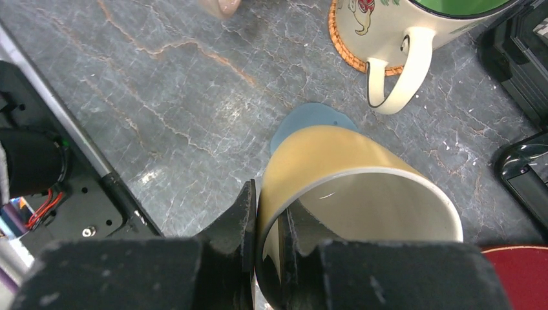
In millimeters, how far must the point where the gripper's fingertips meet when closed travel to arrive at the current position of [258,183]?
133

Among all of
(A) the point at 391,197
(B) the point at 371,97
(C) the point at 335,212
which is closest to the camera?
(A) the point at 391,197

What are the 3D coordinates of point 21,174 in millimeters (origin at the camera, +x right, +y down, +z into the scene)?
(-202, 15, 222)

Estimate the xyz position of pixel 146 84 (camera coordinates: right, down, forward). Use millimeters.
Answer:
(-126, -71, 278)

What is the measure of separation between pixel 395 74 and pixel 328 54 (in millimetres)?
69

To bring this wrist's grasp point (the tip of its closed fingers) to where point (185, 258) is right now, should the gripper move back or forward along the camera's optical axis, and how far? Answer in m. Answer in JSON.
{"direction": "back", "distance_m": 0.117}

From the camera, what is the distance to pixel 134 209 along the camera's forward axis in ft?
0.93

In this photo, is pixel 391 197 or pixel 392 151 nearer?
pixel 391 197

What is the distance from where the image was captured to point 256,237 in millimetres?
76

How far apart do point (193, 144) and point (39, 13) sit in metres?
0.20

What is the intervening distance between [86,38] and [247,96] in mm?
170

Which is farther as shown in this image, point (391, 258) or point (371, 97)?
point (371, 97)

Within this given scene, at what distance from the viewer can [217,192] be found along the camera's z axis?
0.929 feet

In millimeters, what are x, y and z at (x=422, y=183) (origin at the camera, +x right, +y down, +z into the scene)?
(53, 10, 98)

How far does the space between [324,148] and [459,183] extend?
230 millimetres

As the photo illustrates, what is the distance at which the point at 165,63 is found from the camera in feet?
0.91

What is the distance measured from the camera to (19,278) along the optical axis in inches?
11.31

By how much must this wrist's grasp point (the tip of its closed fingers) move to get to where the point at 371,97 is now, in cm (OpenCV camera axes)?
(8.5, -6.5, 8.4)

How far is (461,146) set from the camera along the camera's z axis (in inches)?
10.97

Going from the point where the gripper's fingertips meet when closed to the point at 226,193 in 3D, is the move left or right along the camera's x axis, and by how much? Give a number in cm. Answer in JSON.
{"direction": "left", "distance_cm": 4.5}

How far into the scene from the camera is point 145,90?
0.28 meters

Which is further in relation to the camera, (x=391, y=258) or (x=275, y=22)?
(x=275, y=22)

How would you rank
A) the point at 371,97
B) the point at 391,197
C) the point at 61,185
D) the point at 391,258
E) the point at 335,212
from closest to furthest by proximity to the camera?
1. the point at 391,258
2. the point at 391,197
3. the point at 335,212
4. the point at 371,97
5. the point at 61,185

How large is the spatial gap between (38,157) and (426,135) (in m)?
0.36

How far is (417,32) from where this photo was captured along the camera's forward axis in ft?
0.57

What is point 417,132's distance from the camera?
0.28 metres

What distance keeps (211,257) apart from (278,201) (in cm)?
7.0
